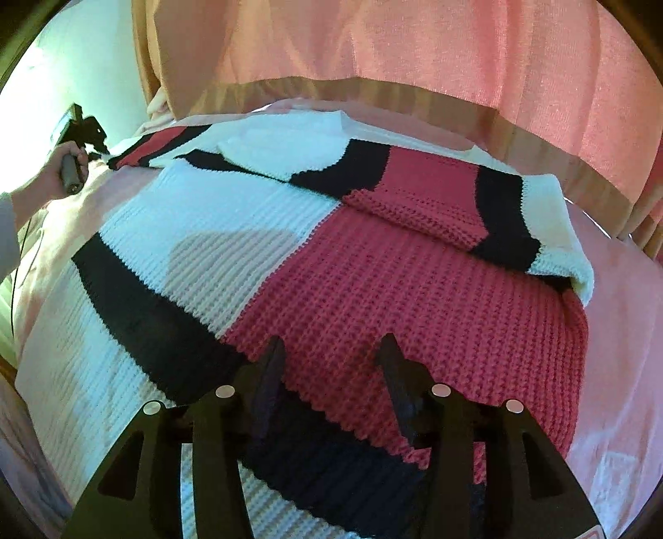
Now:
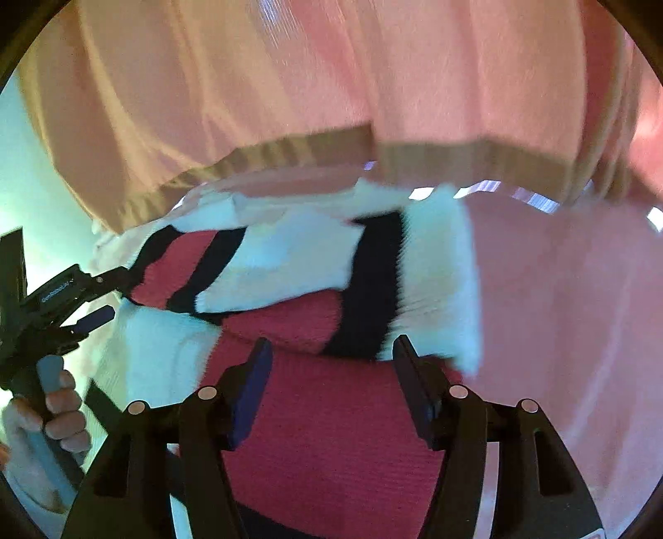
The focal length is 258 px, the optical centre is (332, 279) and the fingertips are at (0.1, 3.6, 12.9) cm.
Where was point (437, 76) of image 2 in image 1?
[567, 97]
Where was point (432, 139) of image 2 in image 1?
[547, 139]
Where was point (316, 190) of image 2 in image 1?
[427, 140]
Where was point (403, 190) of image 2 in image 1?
[513, 168]
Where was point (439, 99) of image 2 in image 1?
[562, 113]
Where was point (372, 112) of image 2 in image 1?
[503, 100]
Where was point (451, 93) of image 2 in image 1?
[571, 113]
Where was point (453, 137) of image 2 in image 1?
[561, 145]
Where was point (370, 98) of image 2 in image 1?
[510, 89]
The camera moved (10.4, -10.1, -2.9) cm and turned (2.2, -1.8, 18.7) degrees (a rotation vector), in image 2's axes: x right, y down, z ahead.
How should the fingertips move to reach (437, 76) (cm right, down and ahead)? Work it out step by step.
Same point in image 1: (567, 97)
Lens distortion: too large to triangulate
Estimated depth: about 17.8 cm
Right of the camera: about 10.4 cm
Down from the camera: about -20.1 cm
From the fingertips = (right, down, depth) - fingertips = (10.4, -20.1, 17.8) - (0.1, 3.6, 12.9) = (10.3, -23.7, 4.9) cm
Would closing now pinch that exact spot? no
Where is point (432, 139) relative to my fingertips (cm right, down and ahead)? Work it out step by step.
Same point in image 1: (547, 139)
Lens distortion: too large to triangulate
Estimated depth: about 23.5 cm
Right of the camera: about 10.9 cm
Down from the camera: about -15.3 cm
From the fingertips = (right, down, depth) - fingertips = (10.9, -15.3, 23.5) - (0.1, 3.6, 12.9) = (10.8, -18.9, 10.6) cm
Would closing now pinch that exact spot? no
